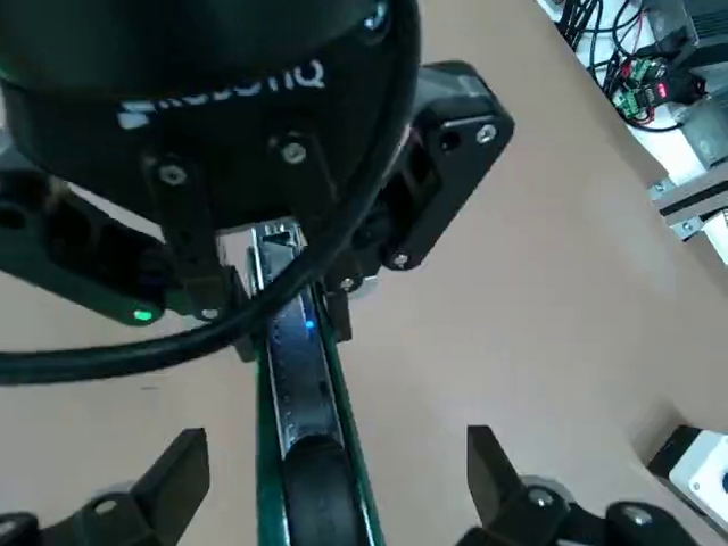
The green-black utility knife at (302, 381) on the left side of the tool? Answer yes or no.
Yes
